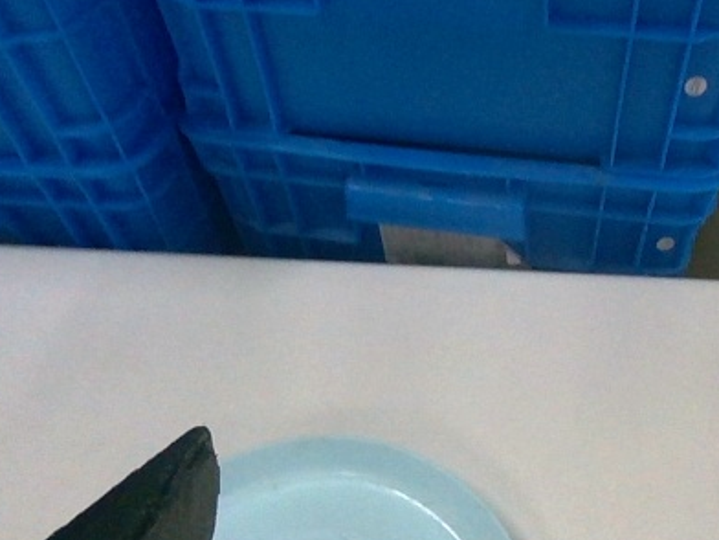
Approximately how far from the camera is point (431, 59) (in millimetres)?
363

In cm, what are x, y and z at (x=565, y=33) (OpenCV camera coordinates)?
(9.5, -10.9, 33.3)

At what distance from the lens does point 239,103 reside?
41.6 cm

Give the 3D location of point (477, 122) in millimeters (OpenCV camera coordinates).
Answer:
(62, -78, 385)

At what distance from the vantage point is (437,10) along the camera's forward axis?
13.42 inches

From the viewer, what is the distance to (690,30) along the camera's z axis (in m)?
0.311

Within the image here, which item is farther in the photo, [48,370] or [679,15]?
[48,370]

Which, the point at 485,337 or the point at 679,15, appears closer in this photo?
the point at 679,15

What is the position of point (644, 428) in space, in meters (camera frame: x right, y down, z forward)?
(0.133, 0.074, 0.328)

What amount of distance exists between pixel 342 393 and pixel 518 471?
94 millimetres

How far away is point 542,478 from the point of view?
318 mm

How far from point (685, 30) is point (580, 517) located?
0.721ft

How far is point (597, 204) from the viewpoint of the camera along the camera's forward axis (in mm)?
396

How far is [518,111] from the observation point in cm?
37.3

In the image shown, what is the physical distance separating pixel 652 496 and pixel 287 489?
161mm

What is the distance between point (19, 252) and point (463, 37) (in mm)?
292

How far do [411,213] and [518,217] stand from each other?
0.061 meters

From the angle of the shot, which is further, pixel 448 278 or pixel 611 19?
pixel 448 278

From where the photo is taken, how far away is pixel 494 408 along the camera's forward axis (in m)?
0.346

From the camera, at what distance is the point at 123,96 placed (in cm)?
41.0

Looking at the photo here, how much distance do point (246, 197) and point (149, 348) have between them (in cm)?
11.8
